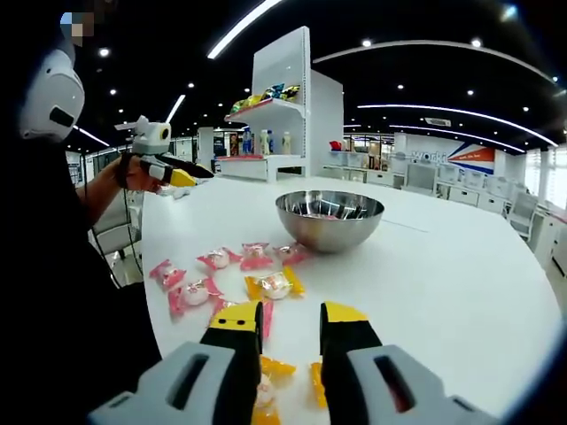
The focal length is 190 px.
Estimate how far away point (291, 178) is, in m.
1.302
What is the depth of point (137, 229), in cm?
135.5
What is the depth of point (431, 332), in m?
0.137
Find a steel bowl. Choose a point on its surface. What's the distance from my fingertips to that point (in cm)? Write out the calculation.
Where the fingertips would meet: pixel (307, 289), depth ≈ 12.8 cm
Steel bowl: pixel (325, 220), depth ≈ 25.2 cm
Forward = object depth − fingertip depth = 25.2 − 12.8 = 12.4 cm
Right of the fingertips ≈ 3.5 cm
Down from the fingertips ≈ -4.5 cm
Straight-line distance = √(forward² + right² + down²) = √(12.4² + 3.5² + (-4.5)²) = 13.6 cm
